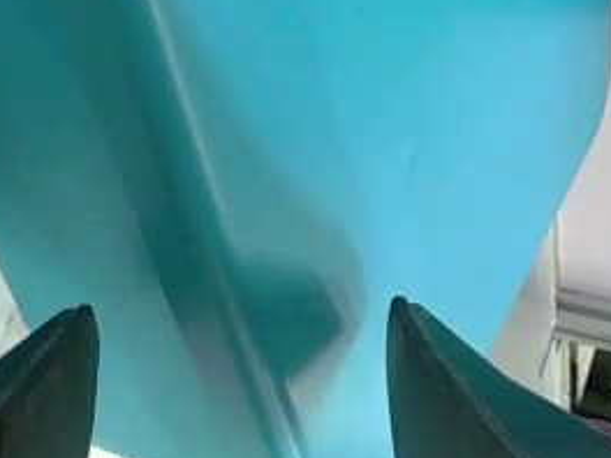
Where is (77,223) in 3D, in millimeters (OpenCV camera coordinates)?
(-35, -1, 136)

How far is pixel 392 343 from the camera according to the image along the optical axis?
14.0 centimetres

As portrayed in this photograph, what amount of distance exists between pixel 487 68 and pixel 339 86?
61 mm

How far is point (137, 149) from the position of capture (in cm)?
11.1

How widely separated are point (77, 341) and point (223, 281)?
24 mm

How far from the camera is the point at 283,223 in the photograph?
13.1 centimetres

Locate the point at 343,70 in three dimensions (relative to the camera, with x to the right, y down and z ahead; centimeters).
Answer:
(0.6, -2.4, 13.7)

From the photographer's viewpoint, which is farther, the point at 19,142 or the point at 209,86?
the point at 19,142

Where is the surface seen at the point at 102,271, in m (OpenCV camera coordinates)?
(-0.032, 0.007, 0.142)

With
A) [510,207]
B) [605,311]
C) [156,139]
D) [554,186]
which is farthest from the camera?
[605,311]

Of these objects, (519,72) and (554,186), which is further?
(554,186)

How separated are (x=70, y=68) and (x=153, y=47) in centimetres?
1.5

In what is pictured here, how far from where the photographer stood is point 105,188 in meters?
0.124

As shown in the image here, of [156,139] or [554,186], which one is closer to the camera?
[156,139]

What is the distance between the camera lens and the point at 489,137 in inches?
7.65

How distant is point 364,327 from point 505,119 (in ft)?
0.221

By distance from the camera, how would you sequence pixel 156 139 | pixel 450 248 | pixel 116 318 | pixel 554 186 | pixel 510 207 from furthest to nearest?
pixel 554 186 > pixel 510 207 > pixel 450 248 > pixel 116 318 > pixel 156 139

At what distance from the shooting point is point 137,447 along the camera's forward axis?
18.3cm

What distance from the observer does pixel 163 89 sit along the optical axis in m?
0.104

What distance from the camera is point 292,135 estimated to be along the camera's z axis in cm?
12.8

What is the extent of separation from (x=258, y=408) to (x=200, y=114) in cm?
5.0

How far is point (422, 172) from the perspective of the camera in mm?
168
